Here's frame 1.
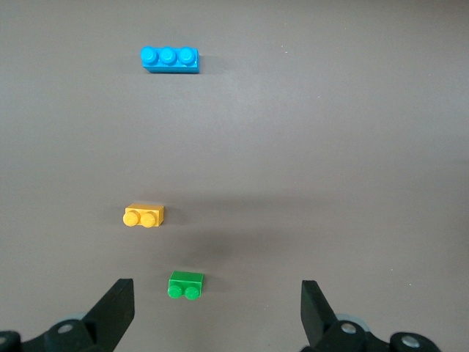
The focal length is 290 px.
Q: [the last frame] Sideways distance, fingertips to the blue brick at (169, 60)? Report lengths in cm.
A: Close to 10.2cm to the left.
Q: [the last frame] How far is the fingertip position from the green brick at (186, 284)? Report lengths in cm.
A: My estimate: 41.2cm.
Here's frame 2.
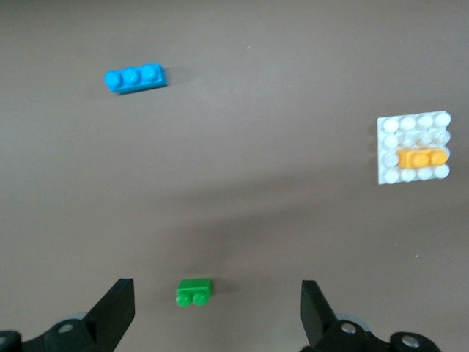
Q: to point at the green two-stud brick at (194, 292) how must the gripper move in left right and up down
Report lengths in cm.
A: 7.3cm to the left and 19.3cm down.
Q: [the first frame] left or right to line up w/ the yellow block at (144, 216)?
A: Left, judging by the image.
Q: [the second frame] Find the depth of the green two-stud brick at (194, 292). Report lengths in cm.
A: Depth: 55.6cm.
